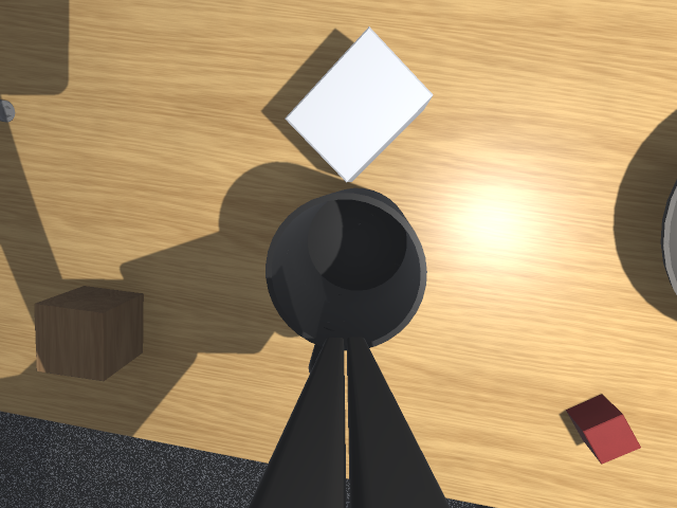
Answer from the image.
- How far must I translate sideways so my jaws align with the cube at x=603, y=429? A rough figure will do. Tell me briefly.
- Probably 179 millimeters right.
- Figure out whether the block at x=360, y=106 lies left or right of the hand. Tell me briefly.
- Should be right.
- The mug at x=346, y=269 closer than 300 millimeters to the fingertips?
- Yes
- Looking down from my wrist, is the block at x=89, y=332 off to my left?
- Yes
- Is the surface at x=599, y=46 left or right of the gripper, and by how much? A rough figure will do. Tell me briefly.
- Around 166 millimeters right.
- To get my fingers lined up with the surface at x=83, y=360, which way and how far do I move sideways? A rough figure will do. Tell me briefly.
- Probably 181 millimeters left.
